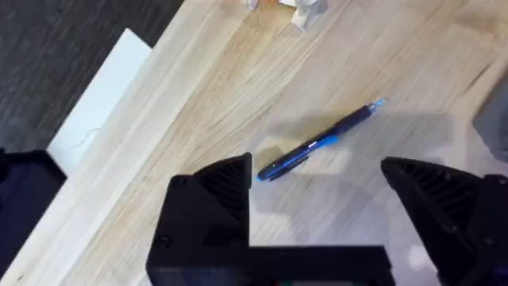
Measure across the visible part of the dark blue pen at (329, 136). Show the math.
True size: about 14.4 cm
Edge pixels: (259, 180), (384, 102)
Size in pixels = sqrt((384 - 259)^2 + (180 - 102)^2) = 147 px
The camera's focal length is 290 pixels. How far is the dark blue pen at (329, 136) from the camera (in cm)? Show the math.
Distance from the camera = focal length * true size / size in pixels = 290 * 14.4 / 147 = 28.4 cm
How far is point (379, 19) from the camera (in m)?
0.29
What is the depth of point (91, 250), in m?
0.37
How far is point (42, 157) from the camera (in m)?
0.87
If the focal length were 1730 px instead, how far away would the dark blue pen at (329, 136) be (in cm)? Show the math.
Distance from the camera = focal length * true size / size in pixels = 1730 * 14.4 / 147 = 169.5 cm
